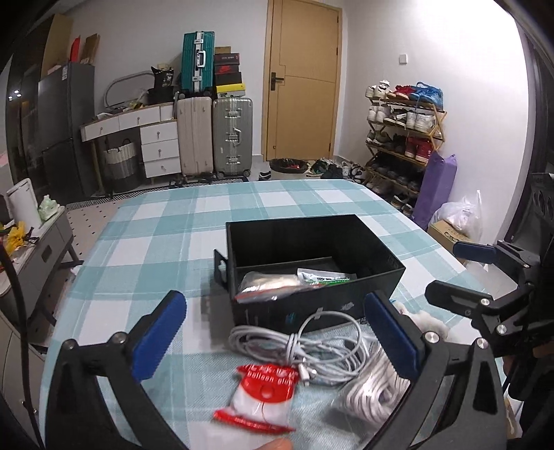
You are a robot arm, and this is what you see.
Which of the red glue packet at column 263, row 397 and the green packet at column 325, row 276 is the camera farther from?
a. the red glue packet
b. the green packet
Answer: b. the green packet
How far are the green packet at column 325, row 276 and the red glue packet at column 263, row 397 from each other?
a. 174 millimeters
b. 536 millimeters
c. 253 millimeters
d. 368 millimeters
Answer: a. 174 millimeters
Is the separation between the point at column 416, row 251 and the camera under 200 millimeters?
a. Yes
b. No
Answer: b. No
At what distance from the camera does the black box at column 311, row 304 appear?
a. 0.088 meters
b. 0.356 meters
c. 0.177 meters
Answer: c. 0.177 meters
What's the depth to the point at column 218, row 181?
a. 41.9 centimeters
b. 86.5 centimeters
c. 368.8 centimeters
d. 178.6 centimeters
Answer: d. 178.6 centimeters
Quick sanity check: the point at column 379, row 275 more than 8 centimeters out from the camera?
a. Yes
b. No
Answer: a. Yes
